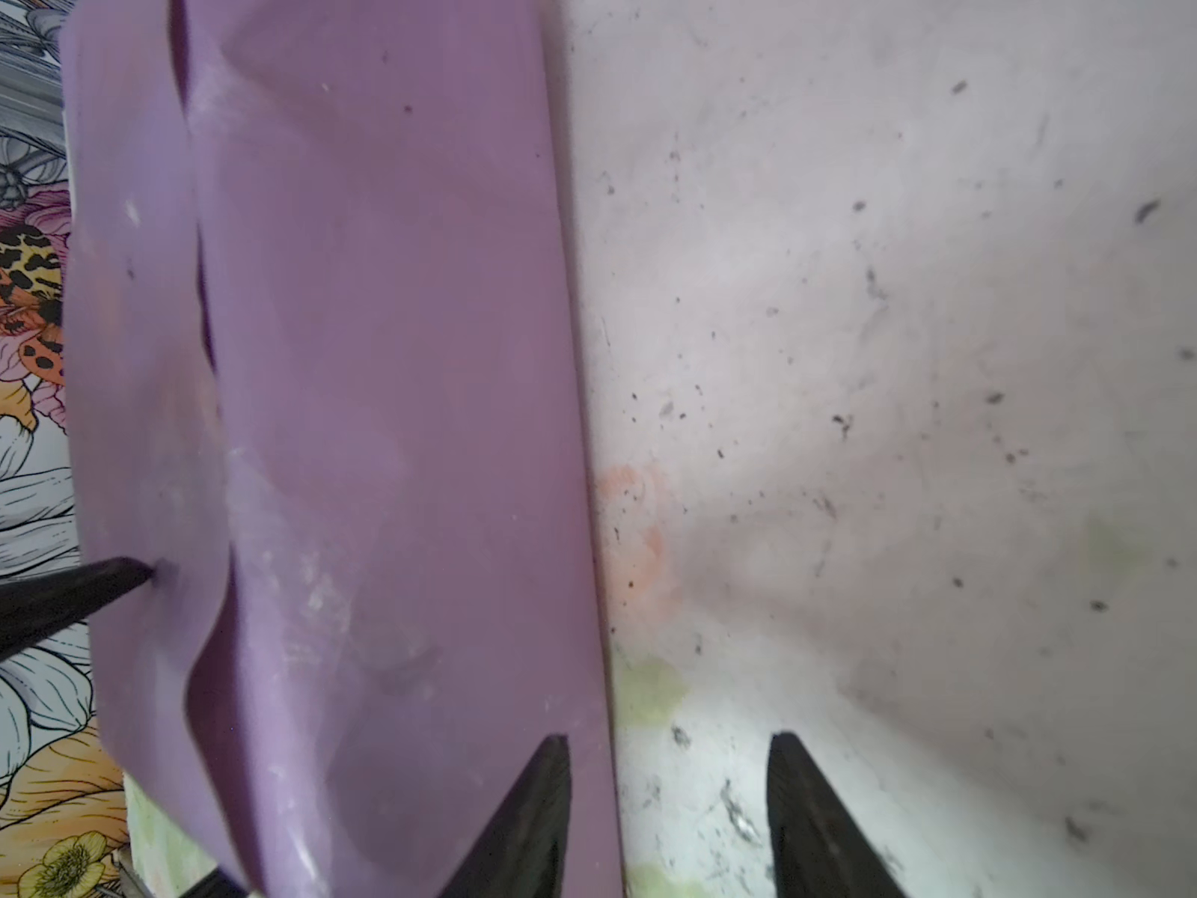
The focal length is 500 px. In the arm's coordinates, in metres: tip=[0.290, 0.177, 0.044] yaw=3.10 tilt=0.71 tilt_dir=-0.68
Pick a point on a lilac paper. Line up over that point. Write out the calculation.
Lilac paper: at (380, 462)
Going straight down, the gripper lands at: (738, 693)
Error right in the picture ≈ -0.056 m
Error up in the picture ≈ 0.053 m
Picture right, in the arm's axes = (cos(yaw), sin(yaw)) = (cos(3.10), sin(3.10)) = (-0.999, 0.042)
Picture up, in the arm's axes = (-sin(yaw), cos(yaw)) = (-0.042, -0.999)
Move = error right * picture right + error up * picture up = -0.056 * (-0.999, 0.042) + 0.053 * (-0.042, -0.999) = (0.054, -0.055) m
Target = tip + move = (0.290, 0.177) + (0.054, -0.055) = (0.344, 0.122) m
Length of the move = sqrt(0.054^2 + (-0.055)^2) = 0.077 m
Lined up before the move (within 0.02 m)? 0.077 >= 0.02, so no
